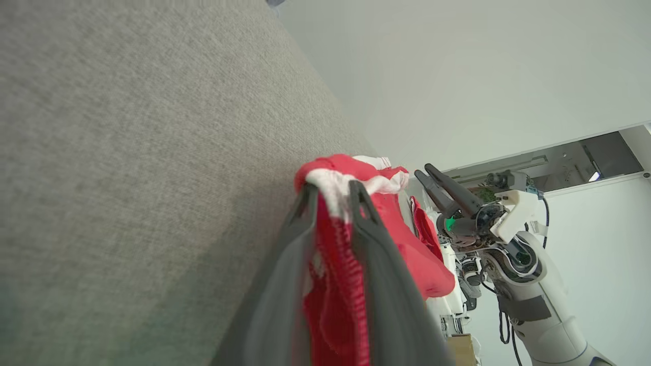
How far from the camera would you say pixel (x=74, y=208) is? Estimated at 6.5 cm.
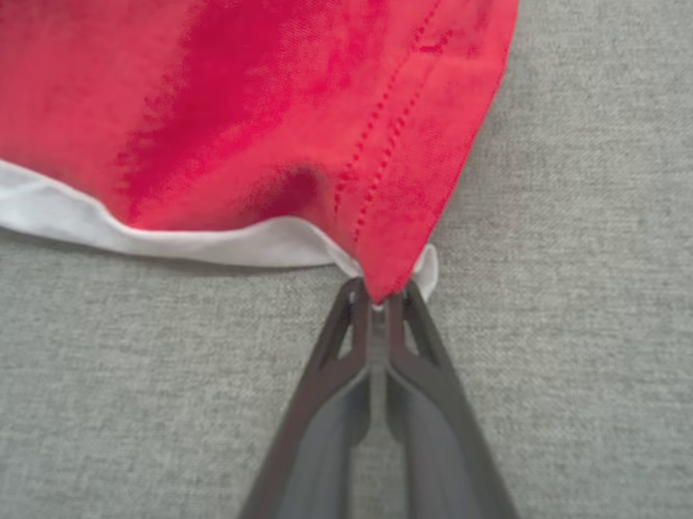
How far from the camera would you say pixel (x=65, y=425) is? Estimated at 10.8 cm.
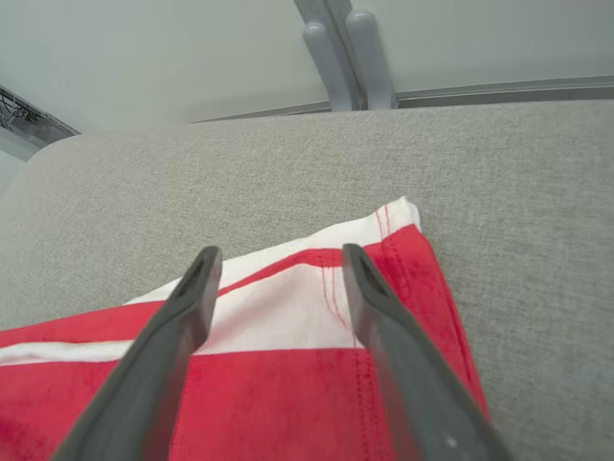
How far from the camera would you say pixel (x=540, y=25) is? Estimated at 37.6 cm.
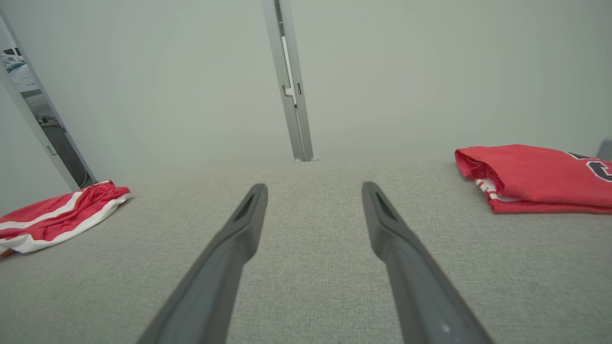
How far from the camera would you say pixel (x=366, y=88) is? Estimated at 72.8 cm.
